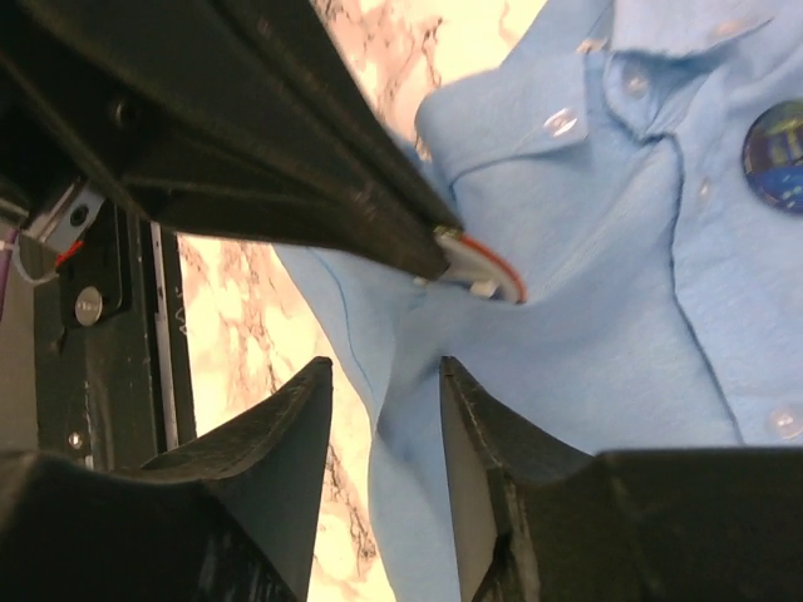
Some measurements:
Operator: Filling the blank in 'the small round dark blue pin @ <773, 143> is to the ___ of the orange-rimmed round badge @ <478, 269>', which word makes it true, right or left?
Robot: right
Operator: When the small round dark blue pin @ <773, 143> is spotted before the orange-rimmed round badge @ <478, 269> during a straight side-to-side glance across the photo, toward which side, right or left, is the glance moving?
Robot: left
